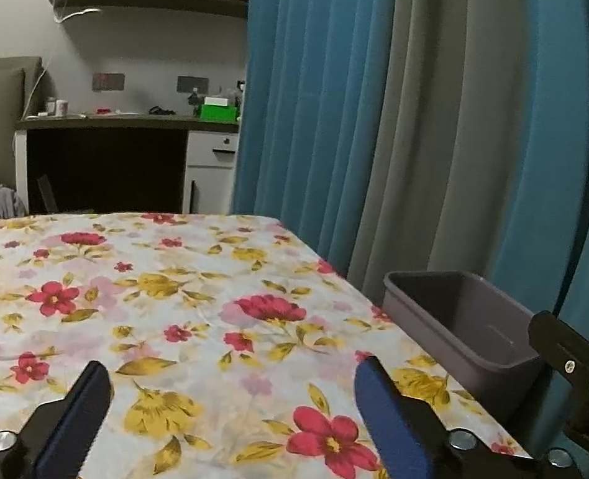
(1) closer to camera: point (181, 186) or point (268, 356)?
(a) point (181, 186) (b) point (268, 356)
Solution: b
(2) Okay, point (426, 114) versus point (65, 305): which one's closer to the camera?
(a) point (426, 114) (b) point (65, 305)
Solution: b
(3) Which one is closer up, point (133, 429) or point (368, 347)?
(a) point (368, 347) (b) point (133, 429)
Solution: b
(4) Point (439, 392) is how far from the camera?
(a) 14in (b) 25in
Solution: a
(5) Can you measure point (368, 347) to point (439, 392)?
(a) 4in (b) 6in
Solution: a
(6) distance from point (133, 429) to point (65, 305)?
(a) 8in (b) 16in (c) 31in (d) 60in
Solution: a
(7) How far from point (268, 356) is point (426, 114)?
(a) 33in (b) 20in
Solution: b
